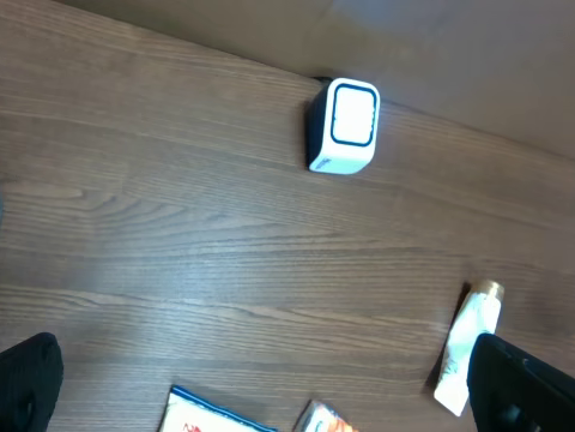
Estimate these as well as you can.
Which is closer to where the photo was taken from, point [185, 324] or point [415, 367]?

point [185, 324]

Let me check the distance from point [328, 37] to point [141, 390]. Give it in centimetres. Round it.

about 53 cm

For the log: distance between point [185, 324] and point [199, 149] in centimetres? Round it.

about 24 cm

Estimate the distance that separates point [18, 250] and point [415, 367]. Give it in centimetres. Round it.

about 58 cm

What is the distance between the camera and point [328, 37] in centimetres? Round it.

about 57 cm

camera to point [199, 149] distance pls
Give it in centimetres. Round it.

about 54 cm

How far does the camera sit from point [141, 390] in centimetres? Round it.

about 45 cm

